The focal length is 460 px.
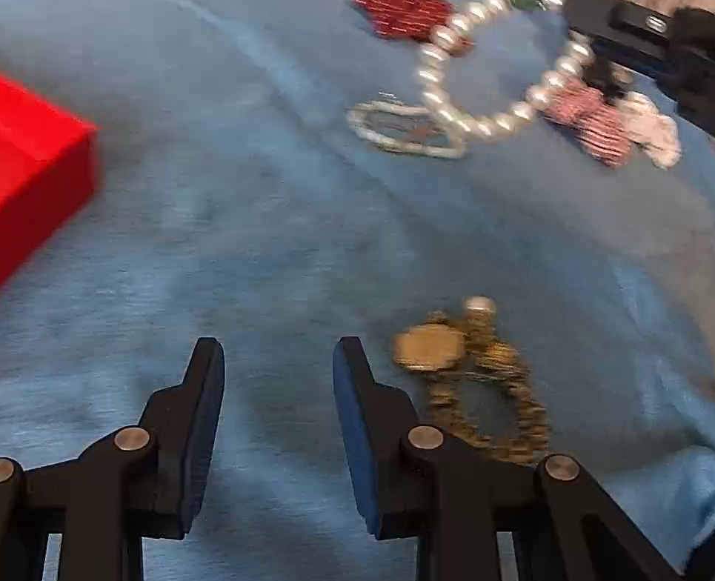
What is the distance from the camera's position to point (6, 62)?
0.179 m

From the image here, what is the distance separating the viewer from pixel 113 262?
15.1 centimetres

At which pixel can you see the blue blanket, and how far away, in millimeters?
[254, 183], 196 millimeters

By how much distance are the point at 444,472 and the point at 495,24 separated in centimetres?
48.0

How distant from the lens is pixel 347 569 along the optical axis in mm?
124

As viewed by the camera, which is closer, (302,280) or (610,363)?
(302,280)

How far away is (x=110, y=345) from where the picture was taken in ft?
0.445

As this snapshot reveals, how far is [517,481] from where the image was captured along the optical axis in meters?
0.076

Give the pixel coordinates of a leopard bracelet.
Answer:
(476, 383)

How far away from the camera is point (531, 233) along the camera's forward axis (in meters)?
0.242

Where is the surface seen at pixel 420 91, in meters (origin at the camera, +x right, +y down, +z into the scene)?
(0.046, -0.133, 0.287)

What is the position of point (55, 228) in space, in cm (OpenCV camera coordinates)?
(-11.3, -2.1, 14.4)

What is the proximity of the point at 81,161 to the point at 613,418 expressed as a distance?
10.16 inches

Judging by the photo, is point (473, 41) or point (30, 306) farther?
point (473, 41)

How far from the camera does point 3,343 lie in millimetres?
119

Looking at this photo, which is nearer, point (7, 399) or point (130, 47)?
point (7, 399)

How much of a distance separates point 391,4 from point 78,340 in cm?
32.2

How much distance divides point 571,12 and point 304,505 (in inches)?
7.70

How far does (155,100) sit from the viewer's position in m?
0.202
